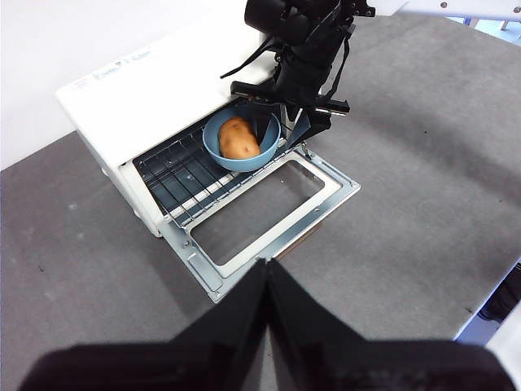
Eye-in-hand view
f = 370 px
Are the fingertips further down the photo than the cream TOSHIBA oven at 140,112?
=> Yes
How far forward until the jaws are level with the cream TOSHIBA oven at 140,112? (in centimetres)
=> Around 40.2 centimetres
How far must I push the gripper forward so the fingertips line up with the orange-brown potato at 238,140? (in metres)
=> Around 0.443 metres
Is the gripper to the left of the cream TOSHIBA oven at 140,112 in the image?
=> No
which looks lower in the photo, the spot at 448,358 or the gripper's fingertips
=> The spot at 448,358
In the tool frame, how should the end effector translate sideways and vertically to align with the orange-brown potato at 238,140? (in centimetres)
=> Left: 4.4 centimetres; down: 4.5 centimetres
